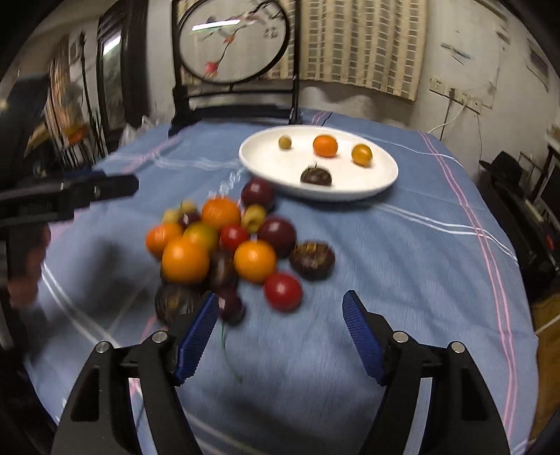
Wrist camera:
Roughly how far is the plate seen at column 265, row 157 from the red tomato seen at column 282, row 291 in the actual scene?

around 26.4cm

Looking at the picture, what's the actual width of the red tomato?

around 3.3cm

Camera-to-plate range?

around 35.1cm

